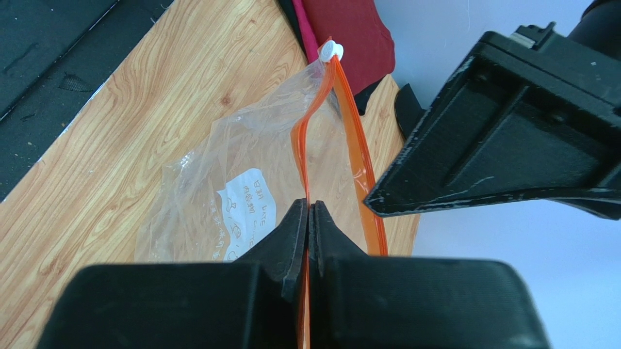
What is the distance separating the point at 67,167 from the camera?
0.29 m

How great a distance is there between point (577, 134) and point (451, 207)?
5.0 centimetres

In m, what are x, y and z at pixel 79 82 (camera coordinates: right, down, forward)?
(-0.222, -0.089, 0.303)

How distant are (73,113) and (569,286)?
80.7 centimetres

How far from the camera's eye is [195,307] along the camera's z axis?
0.104ft

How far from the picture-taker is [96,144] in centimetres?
30.7

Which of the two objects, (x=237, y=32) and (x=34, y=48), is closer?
(x=34, y=48)

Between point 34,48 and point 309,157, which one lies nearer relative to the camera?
point 34,48

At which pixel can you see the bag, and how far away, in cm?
(211, 167), 38.9 cm

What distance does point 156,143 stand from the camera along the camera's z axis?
0.35 m

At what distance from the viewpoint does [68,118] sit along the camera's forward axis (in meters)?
0.30

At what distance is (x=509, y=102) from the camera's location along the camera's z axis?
117 mm

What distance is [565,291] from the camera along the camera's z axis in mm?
572

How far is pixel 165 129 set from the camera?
35.7 centimetres

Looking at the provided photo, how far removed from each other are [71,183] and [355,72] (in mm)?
447

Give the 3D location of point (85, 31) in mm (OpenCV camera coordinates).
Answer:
(-217, -140, 304)

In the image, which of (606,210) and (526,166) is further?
(606,210)

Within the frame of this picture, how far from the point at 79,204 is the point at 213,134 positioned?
0.16 m
